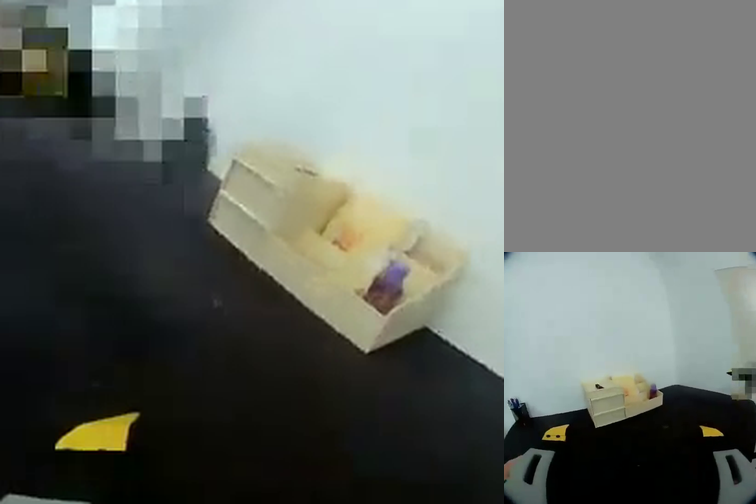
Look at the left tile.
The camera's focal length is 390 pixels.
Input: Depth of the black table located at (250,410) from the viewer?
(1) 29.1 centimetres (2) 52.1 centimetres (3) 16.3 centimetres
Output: 1
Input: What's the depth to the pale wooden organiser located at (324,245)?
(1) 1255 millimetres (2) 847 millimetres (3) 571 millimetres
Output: 3
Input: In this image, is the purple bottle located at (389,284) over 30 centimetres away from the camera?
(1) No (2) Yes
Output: 2
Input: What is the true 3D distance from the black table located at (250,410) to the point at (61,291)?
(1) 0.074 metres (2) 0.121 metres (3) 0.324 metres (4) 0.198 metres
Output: 4
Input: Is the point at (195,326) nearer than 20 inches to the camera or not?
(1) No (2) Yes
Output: 2
